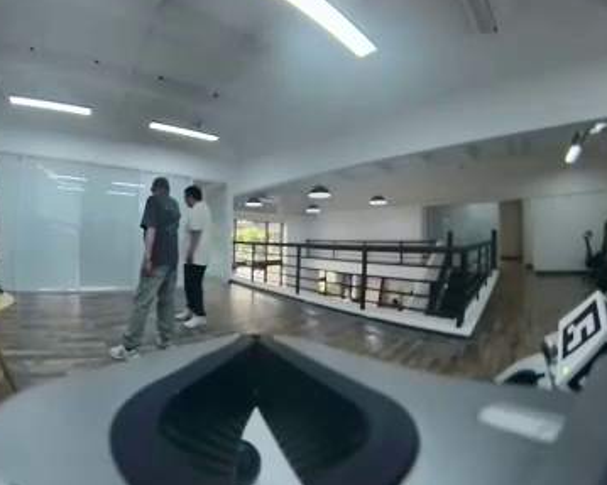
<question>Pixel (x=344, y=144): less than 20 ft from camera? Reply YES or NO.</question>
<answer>YES</answer>
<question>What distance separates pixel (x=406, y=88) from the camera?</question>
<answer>9.1 ft</answer>
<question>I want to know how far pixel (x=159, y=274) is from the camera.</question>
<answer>6.0 ft</answer>
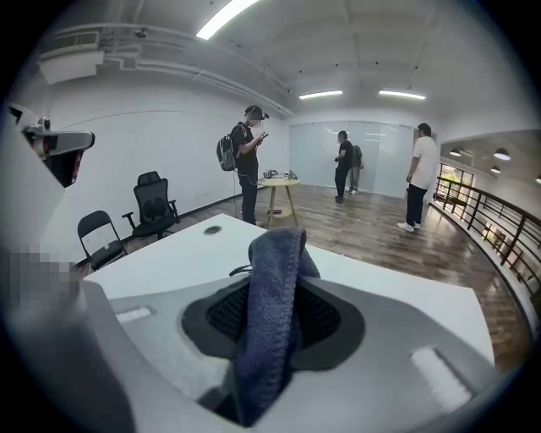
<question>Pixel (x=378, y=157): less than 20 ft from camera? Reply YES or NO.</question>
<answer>YES</answer>
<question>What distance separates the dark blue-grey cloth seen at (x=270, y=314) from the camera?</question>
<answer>0.2 ft</answer>
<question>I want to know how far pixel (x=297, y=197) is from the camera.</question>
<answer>9.9 ft</answer>
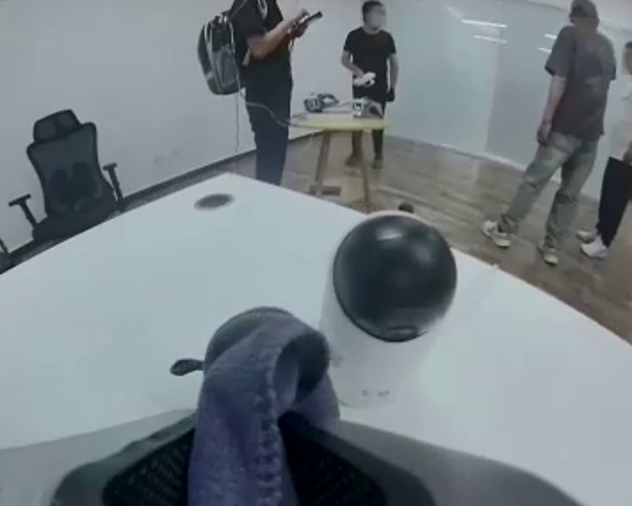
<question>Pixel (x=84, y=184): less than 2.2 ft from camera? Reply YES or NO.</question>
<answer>NO</answer>
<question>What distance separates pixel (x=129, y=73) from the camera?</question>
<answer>5.6 ft</answer>
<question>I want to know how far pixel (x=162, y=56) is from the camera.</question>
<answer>6.2 ft</answer>
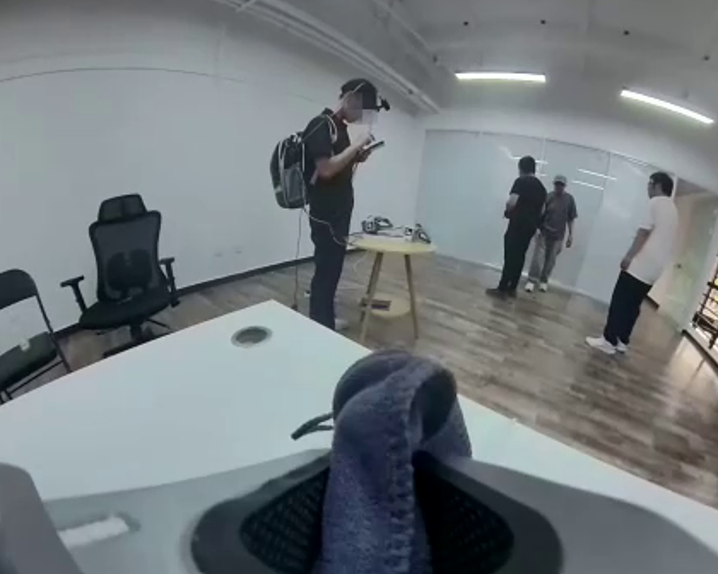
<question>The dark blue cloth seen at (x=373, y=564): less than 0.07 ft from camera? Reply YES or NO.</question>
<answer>NO</answer>
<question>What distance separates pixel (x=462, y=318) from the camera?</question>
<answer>6.8 ft</answer>
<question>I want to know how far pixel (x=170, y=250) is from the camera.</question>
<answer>6.8 ft</answer>
